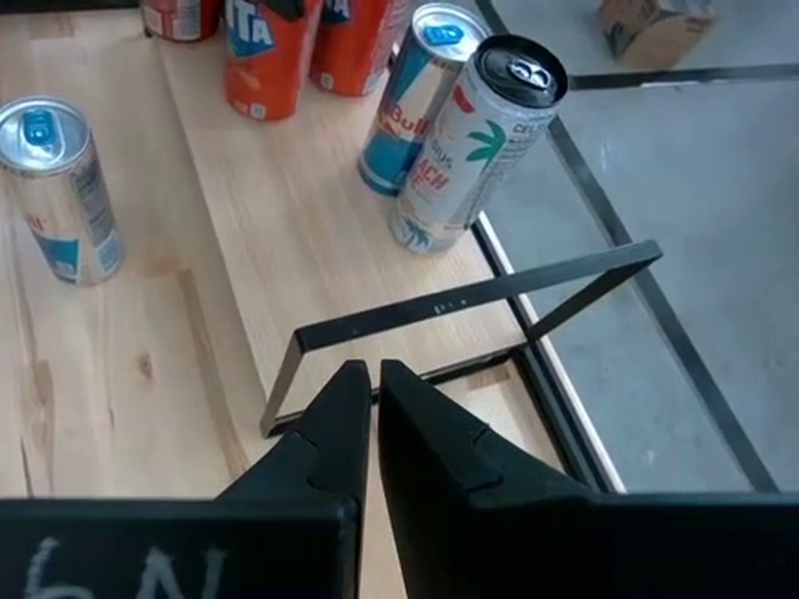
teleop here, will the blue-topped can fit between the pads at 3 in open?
yes
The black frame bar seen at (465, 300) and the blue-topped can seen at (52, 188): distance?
That's roughly 9.0 in.
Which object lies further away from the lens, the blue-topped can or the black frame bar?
My answer is the blue-topped can.
